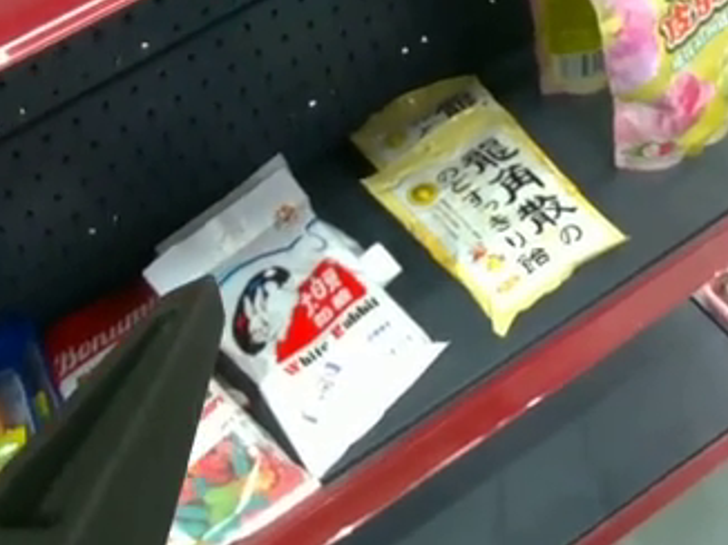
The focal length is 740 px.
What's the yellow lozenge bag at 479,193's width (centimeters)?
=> approximately 13.0 cm
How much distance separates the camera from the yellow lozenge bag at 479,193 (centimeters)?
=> approximately 61.3 cm
